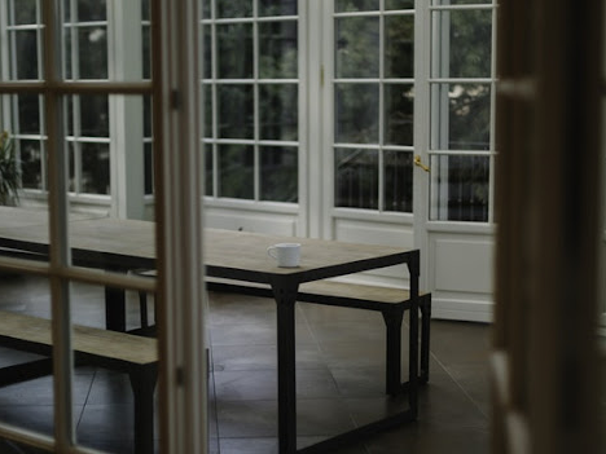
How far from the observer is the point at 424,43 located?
6.89 meters

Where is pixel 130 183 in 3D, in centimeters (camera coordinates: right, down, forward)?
(-46, -12, 279)

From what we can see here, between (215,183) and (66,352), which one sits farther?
(215,183)

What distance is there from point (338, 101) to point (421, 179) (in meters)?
1.08

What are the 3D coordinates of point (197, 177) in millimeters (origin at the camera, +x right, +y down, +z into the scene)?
(-237, -111, 2384)

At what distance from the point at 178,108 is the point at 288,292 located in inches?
80.5

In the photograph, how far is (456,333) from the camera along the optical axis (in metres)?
6.63

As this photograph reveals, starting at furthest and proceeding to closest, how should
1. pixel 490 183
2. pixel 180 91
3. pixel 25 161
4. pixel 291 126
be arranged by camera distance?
pixel 291 126 > pixel 490 183 > pixel 25 161 > pixel 180 91

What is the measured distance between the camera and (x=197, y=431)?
243cm

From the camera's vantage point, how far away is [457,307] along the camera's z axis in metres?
6.98

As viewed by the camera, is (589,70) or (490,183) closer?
(589,70)

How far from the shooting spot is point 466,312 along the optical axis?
6.96 meters

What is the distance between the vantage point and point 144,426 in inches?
108

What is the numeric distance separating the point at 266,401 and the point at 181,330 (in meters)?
2.83

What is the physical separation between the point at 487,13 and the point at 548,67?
221 inches

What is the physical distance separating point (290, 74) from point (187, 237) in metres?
5.78

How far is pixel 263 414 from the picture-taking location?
497 cm

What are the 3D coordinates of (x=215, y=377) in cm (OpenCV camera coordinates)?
(-46, 80, 561)

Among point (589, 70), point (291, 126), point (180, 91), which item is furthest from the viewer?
point (291, 126)

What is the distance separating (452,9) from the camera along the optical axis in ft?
22.4

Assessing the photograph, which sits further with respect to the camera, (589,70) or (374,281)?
(374,281)

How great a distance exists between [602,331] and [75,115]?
4.45 m

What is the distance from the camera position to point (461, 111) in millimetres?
6894
